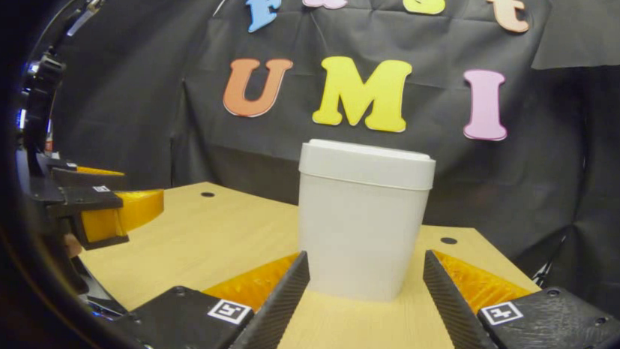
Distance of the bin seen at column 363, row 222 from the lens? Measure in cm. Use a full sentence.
The bin seen at column 363, row 222 lies at roughly 32.7 centimeters from the camera.
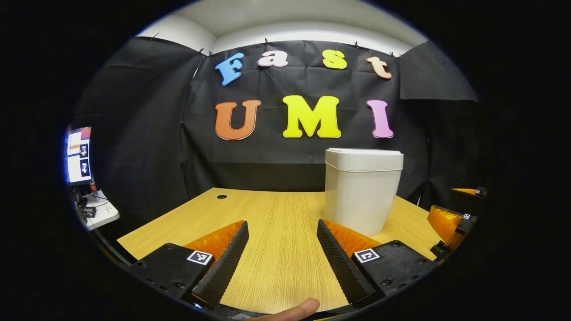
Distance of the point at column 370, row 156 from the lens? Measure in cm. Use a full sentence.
The point at column 370, row 156 lies at roughly 28.7 centimeters from the camera.
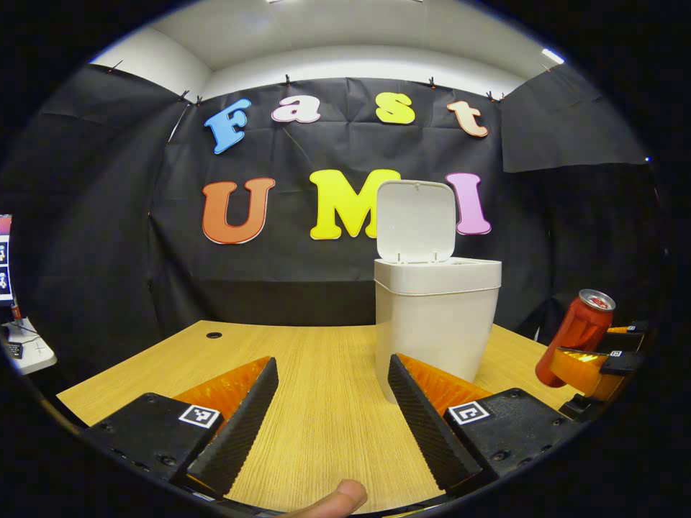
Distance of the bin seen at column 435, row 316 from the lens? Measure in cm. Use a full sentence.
The bin seen at column 435, row 316 lies at roughly 31.2 centimeters from the camera.
